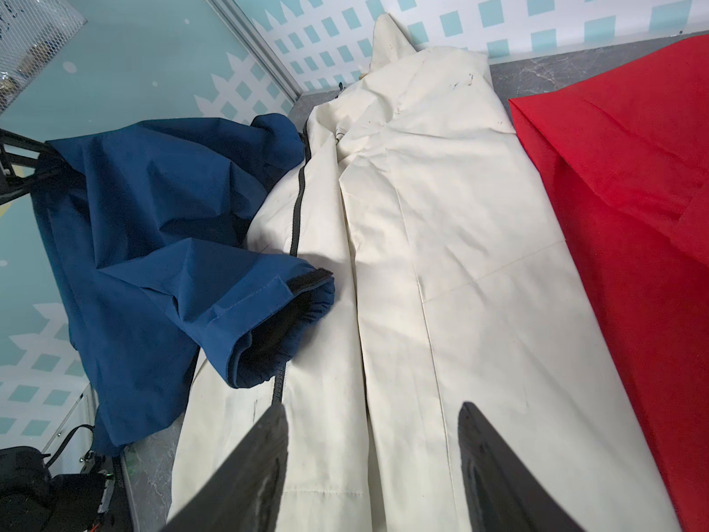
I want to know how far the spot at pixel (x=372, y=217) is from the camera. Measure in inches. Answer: Depth: 11.2 inches.
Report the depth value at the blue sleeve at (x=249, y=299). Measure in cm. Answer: The blue sleeve at (x=249, y=299) sits about 21.9 centimeters away.
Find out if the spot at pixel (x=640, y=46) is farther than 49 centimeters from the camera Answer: No
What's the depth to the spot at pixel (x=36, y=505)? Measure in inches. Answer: About 14.7 inches.
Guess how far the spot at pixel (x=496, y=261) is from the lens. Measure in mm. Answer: The spot at pixel (x=496, y=261) sits about 217 millimeters away.
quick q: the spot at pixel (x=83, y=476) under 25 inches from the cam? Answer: Yes
